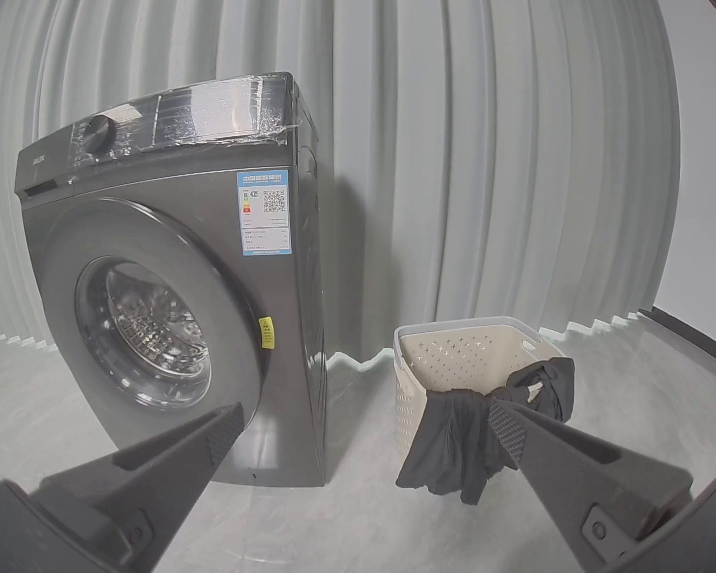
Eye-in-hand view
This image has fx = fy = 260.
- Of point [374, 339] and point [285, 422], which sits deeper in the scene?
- point [374, 339]
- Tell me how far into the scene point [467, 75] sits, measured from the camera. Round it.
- 0.72 m
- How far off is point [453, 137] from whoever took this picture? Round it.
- 0.83 m
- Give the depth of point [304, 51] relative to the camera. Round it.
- 0.62 m
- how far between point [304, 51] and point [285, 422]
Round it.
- 0.99 m
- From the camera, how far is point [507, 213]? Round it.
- 0.92 m
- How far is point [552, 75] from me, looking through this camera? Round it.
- 0.72 m
